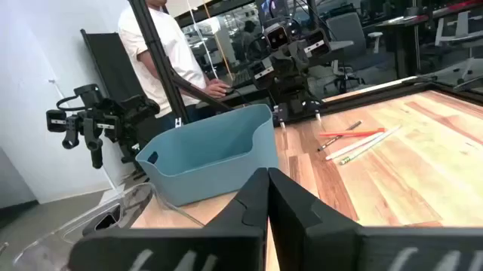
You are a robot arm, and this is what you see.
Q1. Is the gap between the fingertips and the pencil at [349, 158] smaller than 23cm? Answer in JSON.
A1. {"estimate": false}

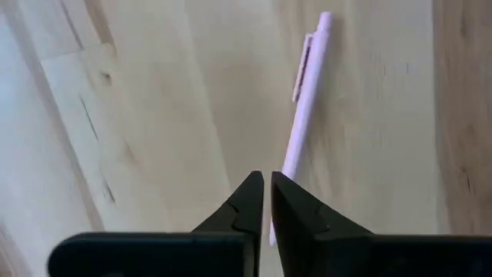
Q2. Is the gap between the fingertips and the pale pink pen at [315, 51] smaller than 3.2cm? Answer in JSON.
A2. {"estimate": false}

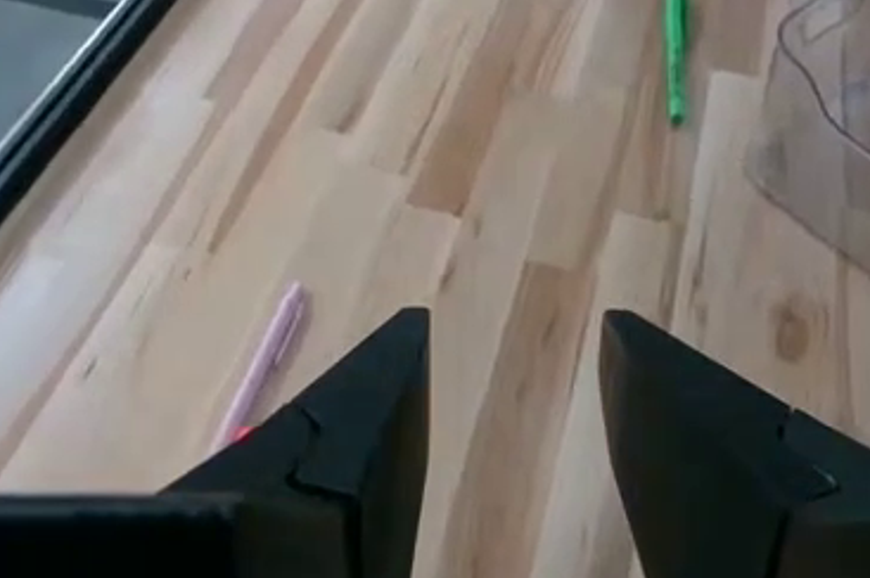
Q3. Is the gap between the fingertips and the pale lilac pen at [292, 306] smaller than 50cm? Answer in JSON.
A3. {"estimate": true}

